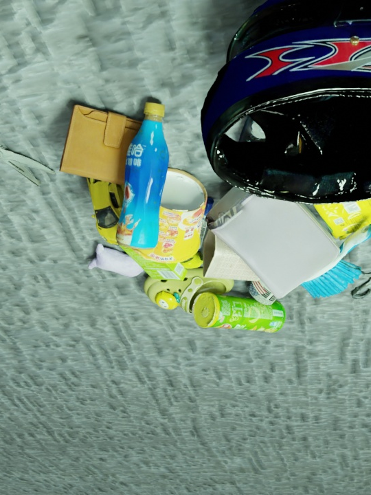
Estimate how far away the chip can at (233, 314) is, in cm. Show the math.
Edge pixels: (192, 308), (285, 315)
Physical size across the line of sight ≈ 19.6 cm
Size in pixels = sqrt((285 - 192)^2 + (315 - 308)^2) = 93 px
Focal length ≈ 630 px
Depth = focal length * physical size / size in pixels = 630 * 19.6 / 93 = 132.8 cm
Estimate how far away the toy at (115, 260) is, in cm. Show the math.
Edge pixels: (95, 253), (143, 271)
Physical size across the line of sight ≈ 10.2 cm
Size in pixels = sqrt((143 - 95)^2 + (271 - 253)^2) = 51 px
Depth = focal length * physical size / size in pixels = 630 * 10.2 / 51 = 126.0 cm
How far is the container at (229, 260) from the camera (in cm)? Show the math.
Edge pixels: (206, 233), (258, 280)
Physical size across the line of sight ≈ 13.2 cm
Size in pixels = sqrt((258 - 206)^2 + (280 - 233)^2) = 70 px
Depth = focal length * physical size / size in pixels = 630 * 13.2 / 70 = 118.8 cm
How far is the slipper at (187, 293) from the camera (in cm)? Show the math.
Edge pixels: (148, 297), (234, 281)
Physical size across the line of sight ≈ 18.0 cm
Size in pixels = sqrt((234 - 148)^2 + (297 - 281)^2) = 87 px
Depth = focal length * physical size / size in pixels = 630 * 18.0 / 87 = 130.3 cm
